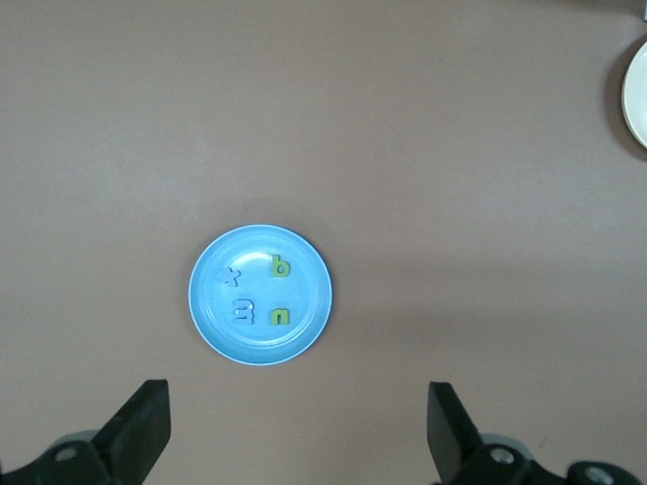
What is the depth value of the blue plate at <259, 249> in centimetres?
62.9 centimeters
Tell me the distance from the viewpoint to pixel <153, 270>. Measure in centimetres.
62.9 centimeters
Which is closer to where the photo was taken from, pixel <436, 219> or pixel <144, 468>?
pixel <144, 468>
